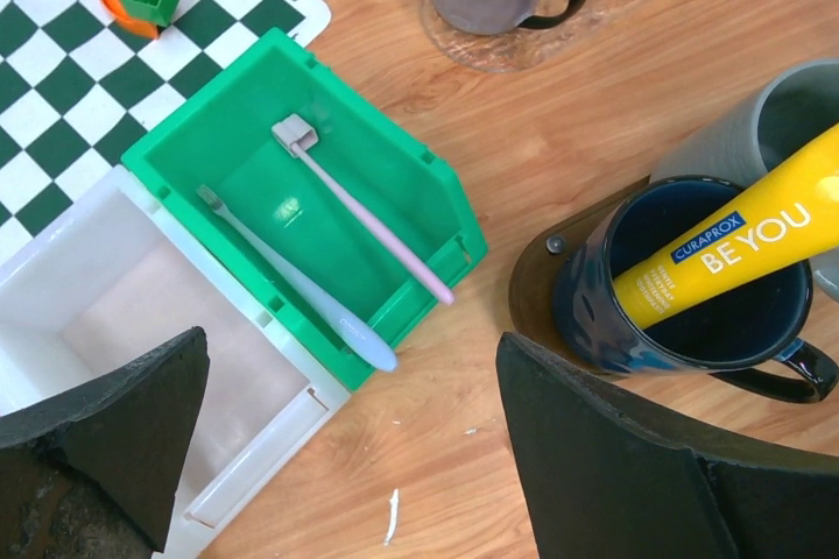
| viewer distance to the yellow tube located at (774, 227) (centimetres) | 20.7 |
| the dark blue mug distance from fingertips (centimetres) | 19.9 |
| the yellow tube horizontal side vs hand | right |
